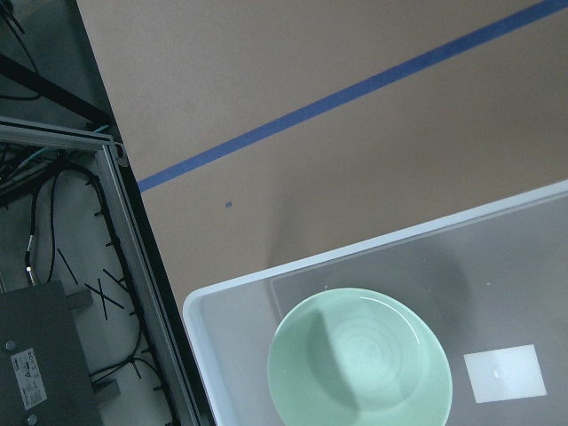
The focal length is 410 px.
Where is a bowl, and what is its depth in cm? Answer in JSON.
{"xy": [356, 359], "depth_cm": 31.1}
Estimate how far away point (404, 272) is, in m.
0.297
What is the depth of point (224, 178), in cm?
33.9
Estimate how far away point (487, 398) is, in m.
0.285
